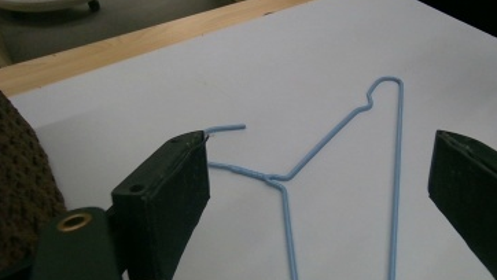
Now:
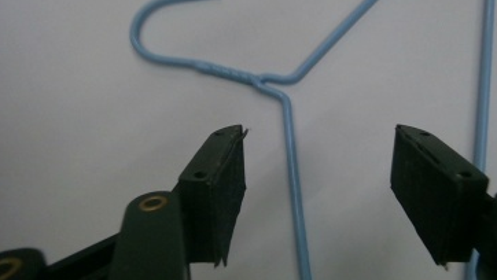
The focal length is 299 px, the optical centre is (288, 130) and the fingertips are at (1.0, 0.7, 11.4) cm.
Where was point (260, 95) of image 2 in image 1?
[268, 187]
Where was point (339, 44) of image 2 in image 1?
[315, 158]
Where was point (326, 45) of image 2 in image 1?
[307, 159]
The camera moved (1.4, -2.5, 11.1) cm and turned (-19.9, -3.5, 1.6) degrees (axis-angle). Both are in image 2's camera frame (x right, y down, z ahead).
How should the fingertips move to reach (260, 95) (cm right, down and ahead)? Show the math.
Same point in image 1: (268, 187)
Lens distortion: small
Corrected for the turn = (268, 187) rotated by (19.9, 3.5, -1.6) degrees = (287, 82)
Disparity in x = 287 − 260 = 27 px
Pixels from centre = 287 − 288 = -1 px
Depth = (focal length × move right − pixels from centre × move ahead) ÷ disparity = (299 × 1.4 − (-1) × 11.1) ÷ 27 = (418.6 − (-11.1)) ÷ 27 = 429.7 ÷ 27 = 15.9 cm
Right of the camera = (x − centre x) × depth ÷ focal length = (260 − 288) × 15.9 ÷ 299 = -1.5 cm
Down from the camera = (y − centre y) × depth ÷ focal length = (95 − 130) × 15.9 ÷ 299 = -1.9 cm
Offset = (right, down, depth) − fingertips = (-1.5, -1.9, 15.9) − (1.0, 0.7, 11.4) = (-2.5, -2.6, 4.5) cm
Between the fingers? no
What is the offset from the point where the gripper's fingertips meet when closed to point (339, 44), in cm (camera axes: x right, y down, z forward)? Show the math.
Same point in image 1: (315, 158)
Lens distortion: small
Corrected for the turn = (315, 158) rotated by (19.9, 3.5, -1.6) degrees = (334, 51)
Disparity in y = 51 − 44 = 7 px, too small to triangulate
Estimated depth ≈ 17.2 cm
Right of the camera = (x − centre x) × depth ÷ focal length = (339 − 288) × 17.2 ÷ 299 = 2.9 cm
Down from the camera = (y − centre y) × depth ÷ focal length = (44 − 130) × 17.2 ÷ 299 = -4.9 cm
Offset = (right, down, depth) − fingertips = (2.9, -4.9, 17.2) − (1.0, 0.7, 11.4) = (1.9, -5.6, 5.8) cm
Between the fingers? no
